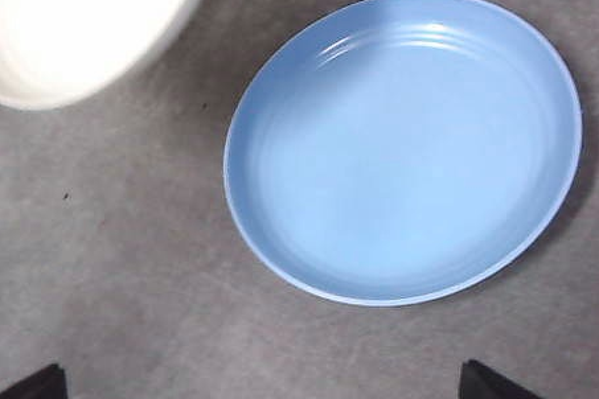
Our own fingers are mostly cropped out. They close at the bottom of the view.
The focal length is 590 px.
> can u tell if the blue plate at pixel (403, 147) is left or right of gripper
That's right.
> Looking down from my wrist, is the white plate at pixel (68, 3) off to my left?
yep
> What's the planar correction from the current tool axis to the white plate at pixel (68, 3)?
The gripper should go 11.5cm left and 7.4cm up.
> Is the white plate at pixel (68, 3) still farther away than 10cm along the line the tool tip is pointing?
yep
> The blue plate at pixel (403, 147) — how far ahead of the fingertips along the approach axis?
Roughly 24.9cm.
